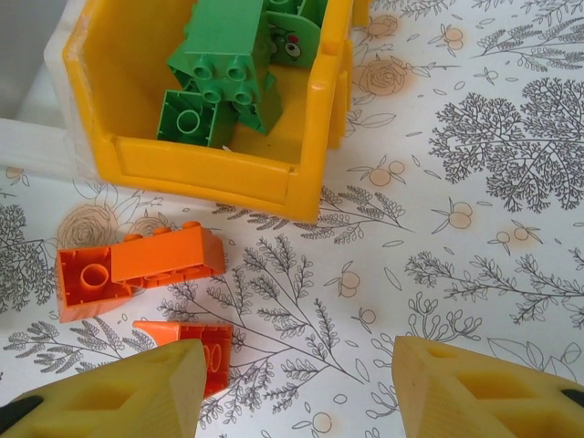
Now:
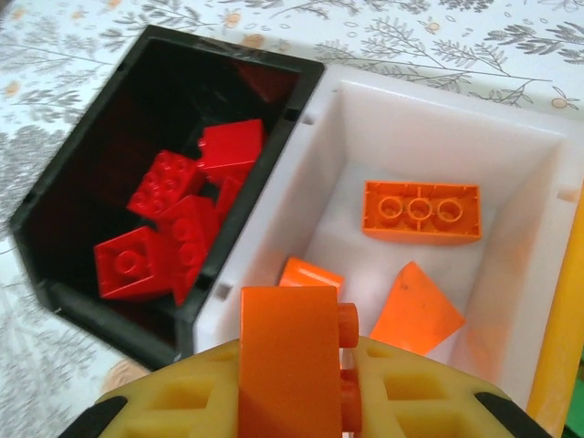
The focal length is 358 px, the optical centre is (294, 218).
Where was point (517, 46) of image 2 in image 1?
out of view
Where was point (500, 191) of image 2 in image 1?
out of view
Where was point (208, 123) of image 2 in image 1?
out of view
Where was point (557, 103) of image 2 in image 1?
out of view
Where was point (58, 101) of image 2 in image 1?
out of view
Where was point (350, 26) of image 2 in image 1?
out of view
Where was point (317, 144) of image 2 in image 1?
out of view
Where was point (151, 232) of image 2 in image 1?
out of view
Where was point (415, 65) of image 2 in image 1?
out of view
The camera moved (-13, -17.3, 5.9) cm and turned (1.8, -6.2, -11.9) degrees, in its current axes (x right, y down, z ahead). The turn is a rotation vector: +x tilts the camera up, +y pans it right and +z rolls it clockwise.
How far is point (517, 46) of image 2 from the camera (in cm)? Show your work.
Same point in image 1: out of view, so can't triangulate
Estimated depth ≈ 25.6 cm
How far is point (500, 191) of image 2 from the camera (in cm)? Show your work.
Same point in image 1: out of view, so can't triangulate
Estimated depth ≈ 19.6 cm
